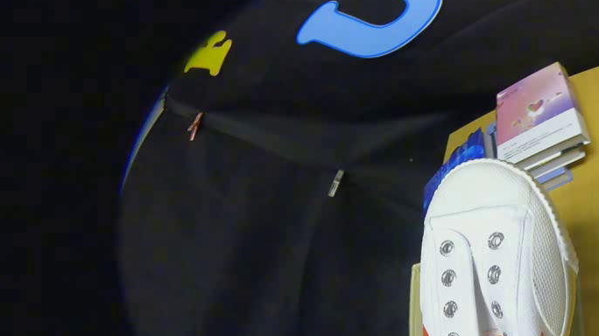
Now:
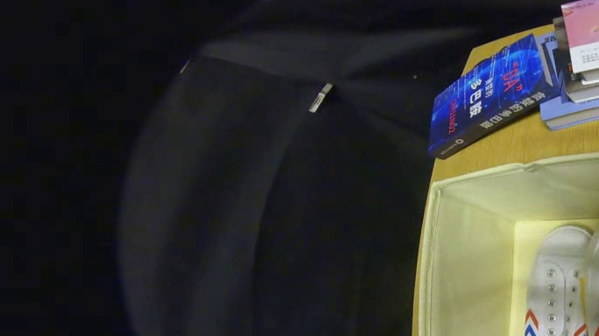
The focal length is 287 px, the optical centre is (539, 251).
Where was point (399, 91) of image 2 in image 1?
[401, 174]
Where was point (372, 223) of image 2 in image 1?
[392, 286]
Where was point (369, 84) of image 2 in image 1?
[374, 169]
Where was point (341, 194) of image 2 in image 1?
[363, 263]
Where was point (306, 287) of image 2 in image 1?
out of view
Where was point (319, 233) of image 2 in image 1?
[348, 295]
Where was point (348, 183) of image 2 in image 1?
[368, 254]
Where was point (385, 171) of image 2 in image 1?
[399, 243]
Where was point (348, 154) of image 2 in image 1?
[365, 230]
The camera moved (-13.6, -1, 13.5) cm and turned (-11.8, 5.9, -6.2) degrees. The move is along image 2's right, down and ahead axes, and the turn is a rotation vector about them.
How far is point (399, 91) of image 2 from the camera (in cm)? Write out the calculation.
In image 1: (401, 174)
Lens distortion: too large to triangulate
Depth by eye ≈ 69.4 cm
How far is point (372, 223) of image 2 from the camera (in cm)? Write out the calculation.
In image 1: (392, 286)
Lens distortion: too large to triangulate
Depth by eye ≈ 74.2 cm
